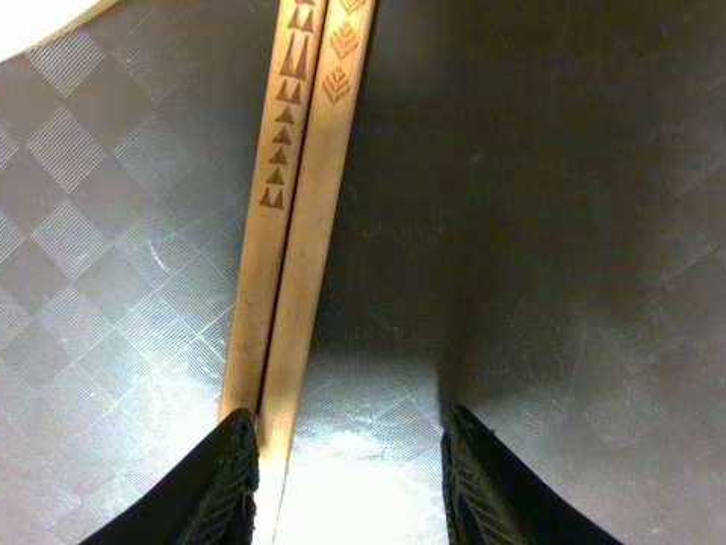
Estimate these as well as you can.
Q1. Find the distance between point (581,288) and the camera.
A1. 97 millimeters.

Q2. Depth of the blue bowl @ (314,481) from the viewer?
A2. Not visible.

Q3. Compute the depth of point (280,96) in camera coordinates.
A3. 85 millimeters.

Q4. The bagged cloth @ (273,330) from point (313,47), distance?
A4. No bagged cloth in this image.

